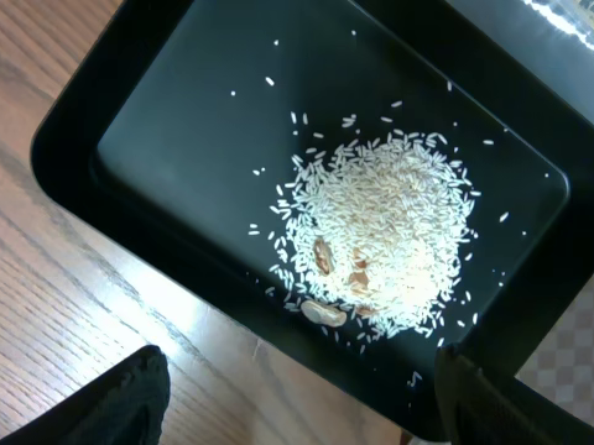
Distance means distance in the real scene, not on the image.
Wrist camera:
Q: How far do you reckon point (505,94) is from point (396,25)?
A: 7.1 centimeters.
Q: How far do you reckon point (79,315) is from point (357,224)?
A: 17.3 centimeters.
Q: Estimate how far point (284,27) lies from point (175,167) in the physical scene.
A: 9.9 centimeters.
Q: Need depth of point (505,94) from the camera.
A: 21.9 centimeters.
Q: Along the viewing direction, how far away is point (79,315)?
A: 23.7 centimeters.
